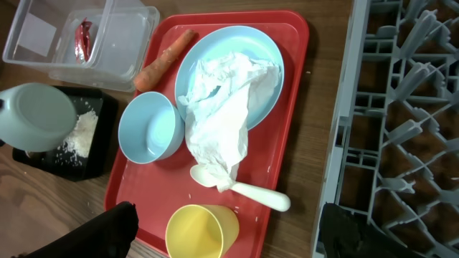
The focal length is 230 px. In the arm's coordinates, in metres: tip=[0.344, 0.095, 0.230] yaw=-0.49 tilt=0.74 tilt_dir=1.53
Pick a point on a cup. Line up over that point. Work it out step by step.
Cup: at (203, 225)
Spot straight below the gripper: (293, 191)
Error right in the picture ≈ -0.125 m
Error up in the picture ≈ -0.048 m
Picture right, in the arm's axes = (cos(yaw), sin(yaw)) = (cos(-0.49), sin(-0.49)) = (0.882, -0.471)
Picture up, in the arm's axes = (-sin(yaw), cos(yaw)) = (0.471, 0.882)
Move = error right × picture right + error up × picture up = -0.125 × (0.882, -0.471) + (-0.048) × (0.471, 0.882) = (-0.133, 0.017) m
Target = tip + move = (0.344, 0.095) + (-0.133, 0.017) = (0.211, 0.112) m
Length of the move = √((-0.133)² + 0.017²) = 0.134 m
Lined up already (within 0.02 m)? 0.134 ≥ 0.02, so no
